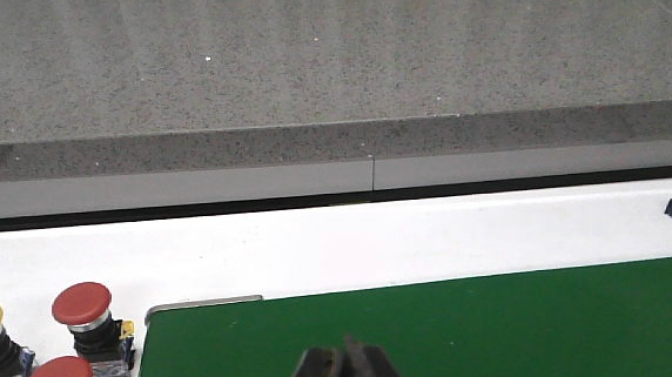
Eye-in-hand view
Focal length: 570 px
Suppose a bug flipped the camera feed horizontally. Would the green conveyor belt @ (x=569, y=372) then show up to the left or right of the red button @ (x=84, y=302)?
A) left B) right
A)
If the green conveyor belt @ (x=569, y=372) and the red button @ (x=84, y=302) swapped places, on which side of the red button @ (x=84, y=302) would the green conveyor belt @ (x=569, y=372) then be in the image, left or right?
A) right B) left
B)
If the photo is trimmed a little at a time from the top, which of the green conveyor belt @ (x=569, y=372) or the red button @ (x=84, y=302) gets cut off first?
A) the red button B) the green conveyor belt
A)
